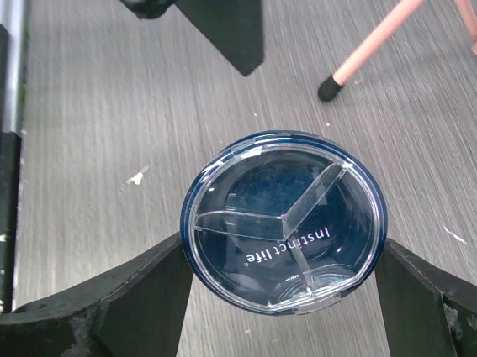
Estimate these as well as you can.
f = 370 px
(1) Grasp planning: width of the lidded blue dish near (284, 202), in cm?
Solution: 7.2 centimetres
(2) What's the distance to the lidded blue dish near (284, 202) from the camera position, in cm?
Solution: 12.9 centimetres
